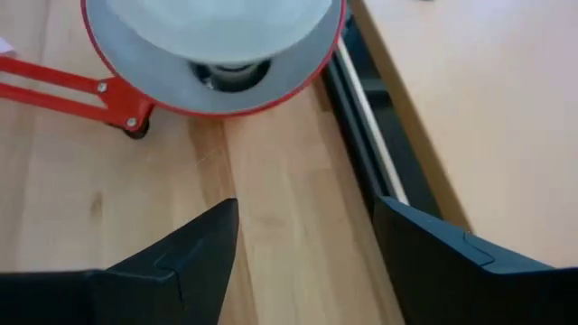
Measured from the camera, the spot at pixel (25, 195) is 195 mm away.
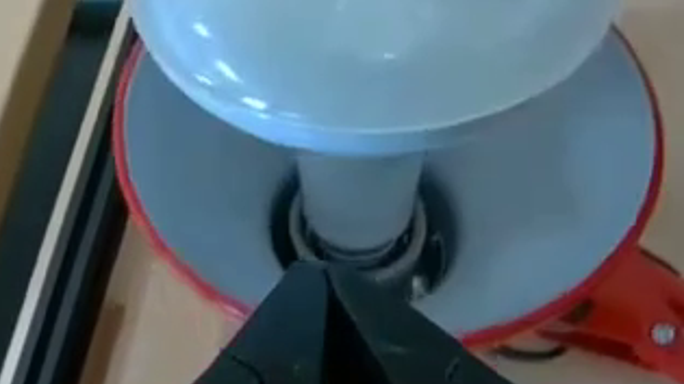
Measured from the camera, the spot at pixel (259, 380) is 68 mm away.
